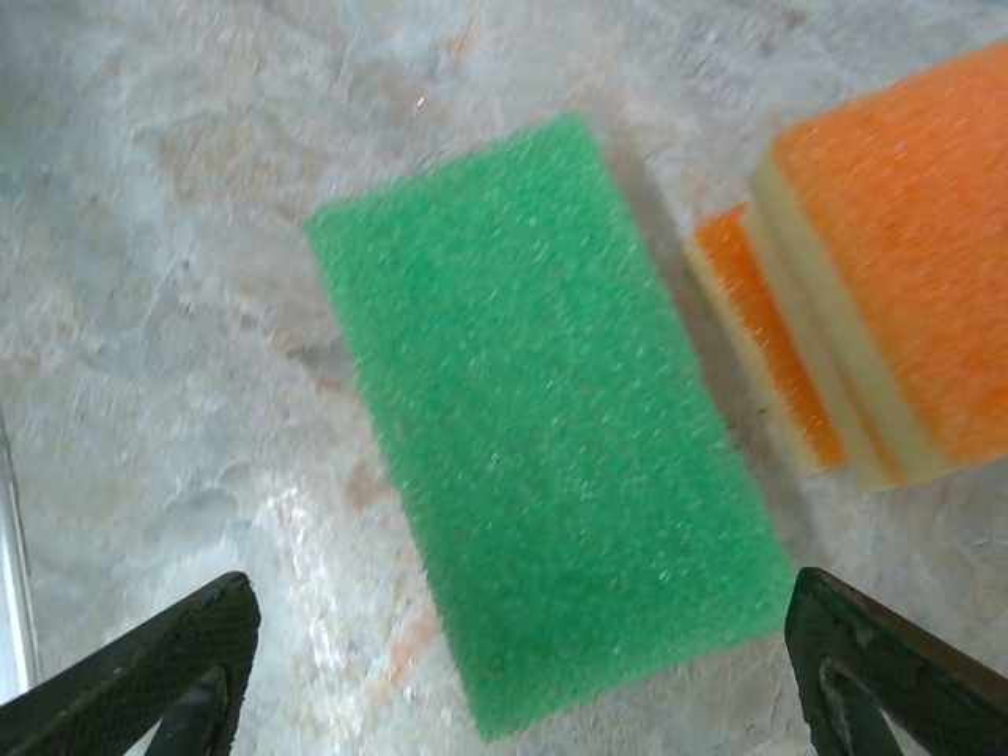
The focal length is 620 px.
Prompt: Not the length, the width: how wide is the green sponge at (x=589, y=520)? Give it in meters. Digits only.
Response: 0.065

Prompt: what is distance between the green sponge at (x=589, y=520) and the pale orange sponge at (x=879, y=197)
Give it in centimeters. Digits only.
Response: 7.8

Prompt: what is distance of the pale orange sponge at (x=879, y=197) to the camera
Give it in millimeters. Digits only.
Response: 107

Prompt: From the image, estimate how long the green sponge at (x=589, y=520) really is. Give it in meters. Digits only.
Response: 0.112

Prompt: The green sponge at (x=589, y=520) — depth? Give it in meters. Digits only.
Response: 0.120

